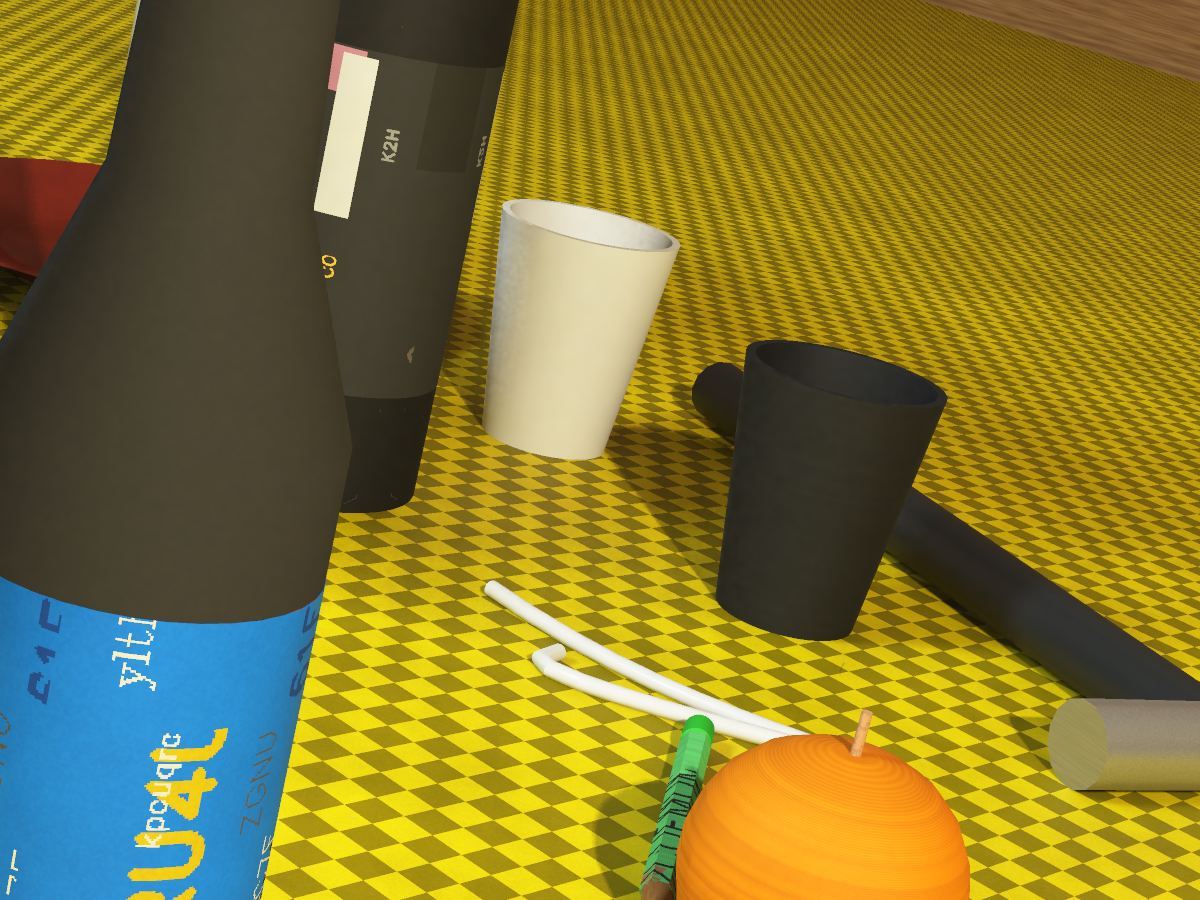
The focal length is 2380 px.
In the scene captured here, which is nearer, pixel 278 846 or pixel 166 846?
pixel 166 846

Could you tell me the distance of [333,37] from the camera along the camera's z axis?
0.361 m

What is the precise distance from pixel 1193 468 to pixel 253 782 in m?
0.796

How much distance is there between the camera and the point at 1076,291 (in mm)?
1483

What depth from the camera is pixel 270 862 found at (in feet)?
1.767

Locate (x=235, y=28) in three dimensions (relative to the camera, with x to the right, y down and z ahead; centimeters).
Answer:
(-5.3, -6.2, 34.7)

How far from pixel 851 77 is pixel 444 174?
1659 millimetres

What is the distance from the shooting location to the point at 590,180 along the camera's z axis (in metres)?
1.471

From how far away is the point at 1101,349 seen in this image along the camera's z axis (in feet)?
4.344

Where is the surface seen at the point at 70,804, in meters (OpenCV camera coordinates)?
(-0.081, 0.055, 0.366)

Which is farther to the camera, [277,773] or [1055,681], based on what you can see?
[1055,681]

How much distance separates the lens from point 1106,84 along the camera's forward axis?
2929 millimetres

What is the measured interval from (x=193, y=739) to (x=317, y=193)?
1.305 ft

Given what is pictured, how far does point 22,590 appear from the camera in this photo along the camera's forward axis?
1.178 ft

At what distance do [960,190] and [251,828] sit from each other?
1.462 m

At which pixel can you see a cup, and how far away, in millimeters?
(568, 323), 868 millimeters

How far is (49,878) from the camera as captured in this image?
0.369m
